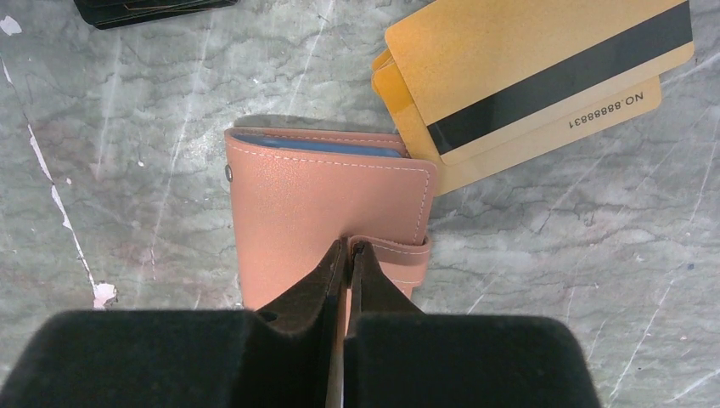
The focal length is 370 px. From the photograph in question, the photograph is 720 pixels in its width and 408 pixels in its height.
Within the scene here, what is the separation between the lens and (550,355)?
0.101 ft

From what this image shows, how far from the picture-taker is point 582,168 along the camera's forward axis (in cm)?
14.4

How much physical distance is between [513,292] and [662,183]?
0.077m

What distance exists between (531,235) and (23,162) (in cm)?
22.0

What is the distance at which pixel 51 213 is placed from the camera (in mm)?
167

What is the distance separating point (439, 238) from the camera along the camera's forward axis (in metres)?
0.164

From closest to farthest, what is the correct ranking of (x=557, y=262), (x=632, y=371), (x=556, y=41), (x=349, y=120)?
1. (x=556, y=41)
2. (x=349, y=120)
3. (x=557, y=262)
4. (x=632, y=371)

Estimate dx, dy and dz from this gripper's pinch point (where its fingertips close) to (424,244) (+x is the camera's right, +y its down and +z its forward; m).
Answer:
(0.030, -0.001, 0.002)

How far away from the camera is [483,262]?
0.169 metres

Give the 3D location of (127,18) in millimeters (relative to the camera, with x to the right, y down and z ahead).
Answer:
(-79, -61, 121)

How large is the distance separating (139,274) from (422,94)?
16.2 centimetres

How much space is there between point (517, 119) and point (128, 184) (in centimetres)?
16.0

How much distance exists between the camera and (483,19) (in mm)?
114

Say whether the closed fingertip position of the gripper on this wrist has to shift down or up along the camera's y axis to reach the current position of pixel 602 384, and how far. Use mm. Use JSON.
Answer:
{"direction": "down", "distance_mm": 85}

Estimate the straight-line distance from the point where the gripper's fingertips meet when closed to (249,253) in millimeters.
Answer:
45

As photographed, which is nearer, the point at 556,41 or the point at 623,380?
the point at 556,41

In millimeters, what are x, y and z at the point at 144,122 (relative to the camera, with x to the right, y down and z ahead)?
(-87, -31, 143)

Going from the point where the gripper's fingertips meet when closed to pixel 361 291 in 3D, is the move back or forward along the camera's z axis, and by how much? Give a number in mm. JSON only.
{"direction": "back", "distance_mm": 58}

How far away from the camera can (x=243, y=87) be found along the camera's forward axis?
0.134 m

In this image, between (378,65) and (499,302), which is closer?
(378,65)

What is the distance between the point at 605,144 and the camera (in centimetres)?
13.9

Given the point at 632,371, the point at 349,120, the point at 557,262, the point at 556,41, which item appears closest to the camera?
the point at 556,41

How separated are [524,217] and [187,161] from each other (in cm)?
14.2

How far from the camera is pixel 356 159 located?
0.427ft

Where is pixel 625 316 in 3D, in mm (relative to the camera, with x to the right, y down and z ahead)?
(129, 57, 182)

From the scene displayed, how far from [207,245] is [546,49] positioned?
6.25 inches
